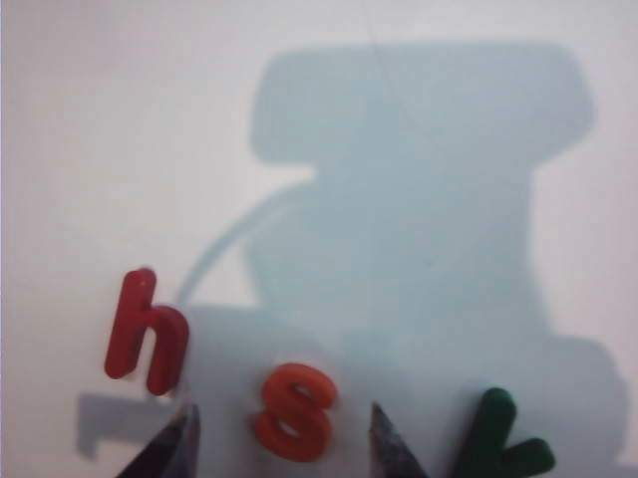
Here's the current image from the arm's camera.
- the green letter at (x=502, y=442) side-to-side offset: 5.1 centimetres right
